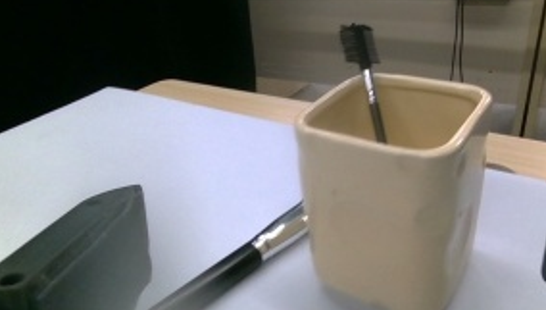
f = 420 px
camera range to the surface at (283, 253)	28 centimeters
the black makeup brush at (231, 266) z distance from camera	26 centimeters
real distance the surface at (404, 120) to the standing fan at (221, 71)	not in frame
nearer the camera, the surface at (460, 183) or the surface at (108, 62)	the surface at (460, 183)
cream square cup pixel	(391, 201)
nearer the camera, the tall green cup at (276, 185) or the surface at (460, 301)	no tall green cup visible
